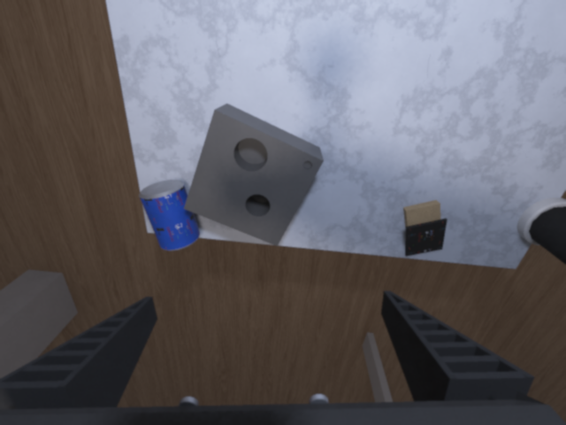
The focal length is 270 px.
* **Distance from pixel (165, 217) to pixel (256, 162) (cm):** 18 centimetres
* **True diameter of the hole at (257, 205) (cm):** 4 centimetres
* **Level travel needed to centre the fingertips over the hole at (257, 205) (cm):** 10 centimetres
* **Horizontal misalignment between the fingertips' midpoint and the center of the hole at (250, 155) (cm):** 5 centimetres
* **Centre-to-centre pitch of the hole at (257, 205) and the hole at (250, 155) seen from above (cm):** 8 centimetres
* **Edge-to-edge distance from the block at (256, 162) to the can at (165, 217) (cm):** 1 centimetre
